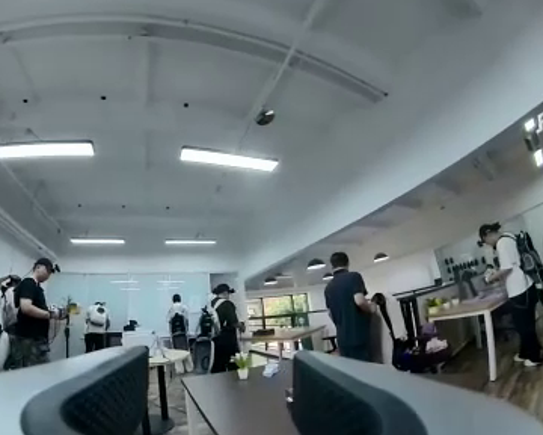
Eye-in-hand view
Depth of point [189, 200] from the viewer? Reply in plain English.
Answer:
Its depth is about 16.0 feet.
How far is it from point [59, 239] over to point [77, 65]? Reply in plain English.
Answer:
Estimated: 15.4 feet.
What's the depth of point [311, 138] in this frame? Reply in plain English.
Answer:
Around 12.4 feet.
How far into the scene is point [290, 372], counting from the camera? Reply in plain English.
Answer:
Maybe 3.7 feet.
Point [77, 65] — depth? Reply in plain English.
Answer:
Approximately 5.5 feet.
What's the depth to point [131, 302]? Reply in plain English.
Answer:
I'd estimate 14.8 feet.
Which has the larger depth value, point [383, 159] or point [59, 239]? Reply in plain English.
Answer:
That's point [59, 239].
